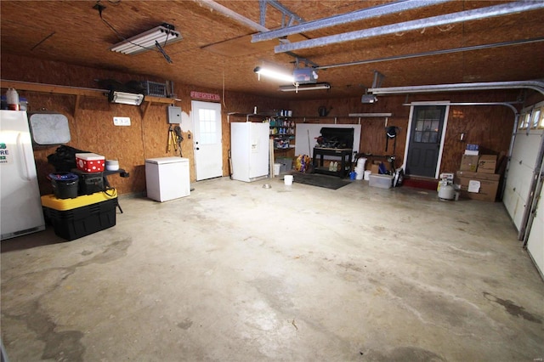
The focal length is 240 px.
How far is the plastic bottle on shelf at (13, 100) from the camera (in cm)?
309.2
